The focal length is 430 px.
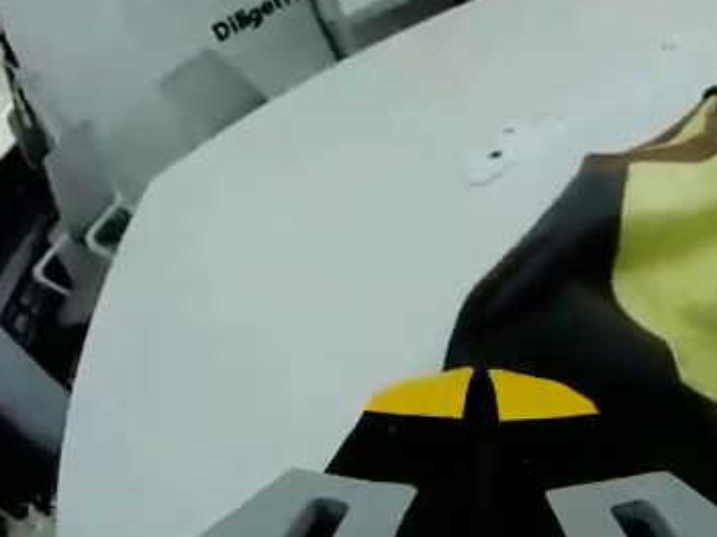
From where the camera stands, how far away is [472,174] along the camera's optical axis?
0.310m

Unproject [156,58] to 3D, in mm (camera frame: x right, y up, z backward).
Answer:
(-1189, 1038, -2006)

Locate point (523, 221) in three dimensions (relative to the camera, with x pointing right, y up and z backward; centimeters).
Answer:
(10.0, 2.7, -24.9)

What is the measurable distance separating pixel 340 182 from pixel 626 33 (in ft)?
1.179

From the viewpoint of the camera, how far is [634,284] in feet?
0.562

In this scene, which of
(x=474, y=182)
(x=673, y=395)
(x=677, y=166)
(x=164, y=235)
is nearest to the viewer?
(x=673, y=395)

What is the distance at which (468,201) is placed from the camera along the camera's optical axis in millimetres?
290

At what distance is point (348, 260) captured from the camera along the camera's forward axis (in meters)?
0.309

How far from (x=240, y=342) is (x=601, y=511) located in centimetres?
27.9

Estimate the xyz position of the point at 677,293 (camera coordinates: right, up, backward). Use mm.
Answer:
(137, -17, -154)

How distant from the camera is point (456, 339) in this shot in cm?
20.0

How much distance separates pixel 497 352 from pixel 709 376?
9.2cm

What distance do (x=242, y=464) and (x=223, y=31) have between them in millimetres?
2391

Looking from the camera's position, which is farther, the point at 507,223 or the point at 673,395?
the point at 507,223

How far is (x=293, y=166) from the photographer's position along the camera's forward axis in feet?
1.596

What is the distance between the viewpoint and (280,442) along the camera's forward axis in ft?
0.743

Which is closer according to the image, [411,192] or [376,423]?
[376,423]

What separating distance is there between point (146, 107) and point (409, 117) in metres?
2.179

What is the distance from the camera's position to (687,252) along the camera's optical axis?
161 millimetres

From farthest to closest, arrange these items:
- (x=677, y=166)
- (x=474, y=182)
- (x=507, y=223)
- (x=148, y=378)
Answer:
(x=148, y=378), (x=474, y=182), (x=507, y=223), (x=677, y=166)

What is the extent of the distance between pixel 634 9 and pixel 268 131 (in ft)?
1.850

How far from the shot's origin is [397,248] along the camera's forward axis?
11.53 inches
